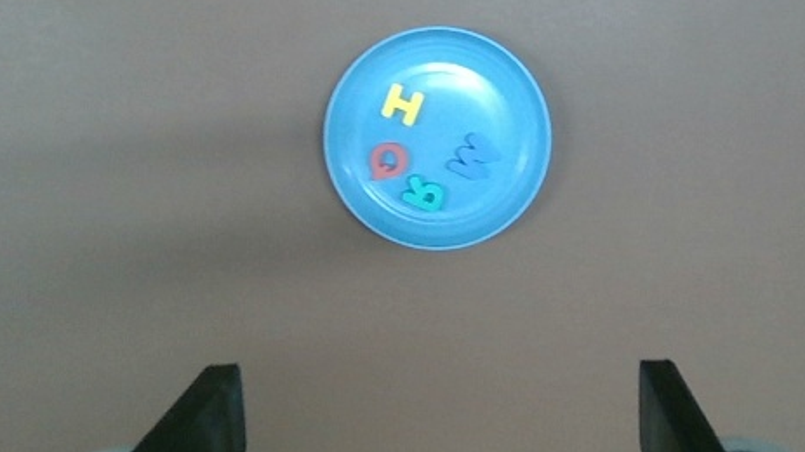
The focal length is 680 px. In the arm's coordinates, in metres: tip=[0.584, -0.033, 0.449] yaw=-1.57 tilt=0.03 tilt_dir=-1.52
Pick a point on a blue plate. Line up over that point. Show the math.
Blue plate: pixel (439, 132)
Going straight down, the gripper lands at: (454, 136)
Error right in the picture ≈ -0.014 m
Error up in the picture ≈ 0.003 m
Picture right, in the arm's axes = (cos(yaw), sin(yaw)) = (cos(-1.57), sin(-1.57)) = (0.001, -1.000)
Picture up, in the arm's axes = (-sin(yaw), cos(yaw)) = (1.000, 0.001)
Move = error right × picture right + error up × picture up = -0.014 × (0.001, -1.000) + 0.003 × (1.000, 0.001) = (0.003, 0.014) m
Goal = tip + move = (0.584, -0.033) + (0.003, 0.014) = (0.587, -0.019) m
Distance to move = √(0.003² + 0.014²) = 0.014 m
Lined up already (within 0.02 m)? 0.014 < 0.02, so yes
